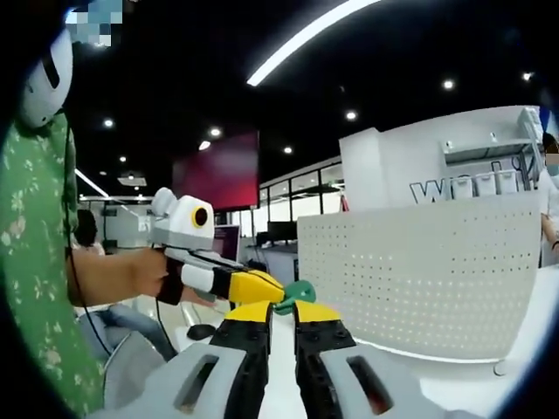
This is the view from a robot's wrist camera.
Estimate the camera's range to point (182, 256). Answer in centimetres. approx. 16.6 centimeters
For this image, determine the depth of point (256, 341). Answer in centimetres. approx. 7.1 centimeters
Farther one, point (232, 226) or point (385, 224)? point (232, 226)
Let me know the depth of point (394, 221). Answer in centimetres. approx. 35.6 centimeters
